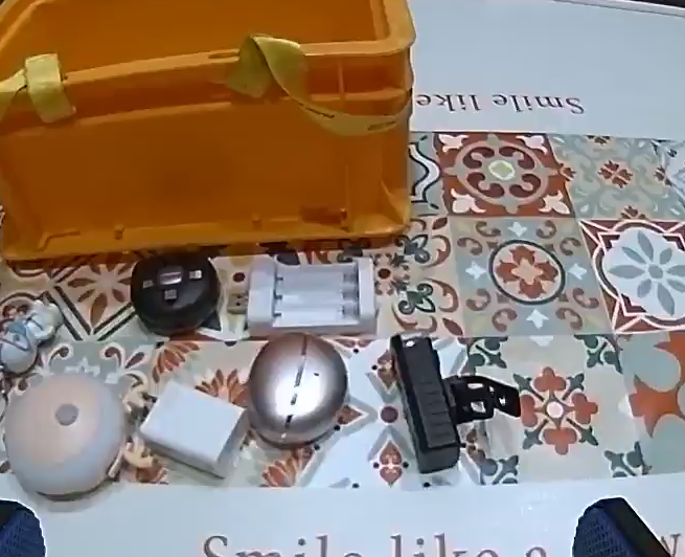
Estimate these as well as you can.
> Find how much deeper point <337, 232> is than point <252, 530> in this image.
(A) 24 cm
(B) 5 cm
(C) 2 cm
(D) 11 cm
(D) 11 cm
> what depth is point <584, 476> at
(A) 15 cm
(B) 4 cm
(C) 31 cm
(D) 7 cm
(C) 31 cm
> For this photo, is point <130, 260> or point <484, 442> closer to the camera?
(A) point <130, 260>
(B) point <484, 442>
(B) point <484, 442>
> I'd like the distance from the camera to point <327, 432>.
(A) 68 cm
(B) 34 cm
(B) 34 cm
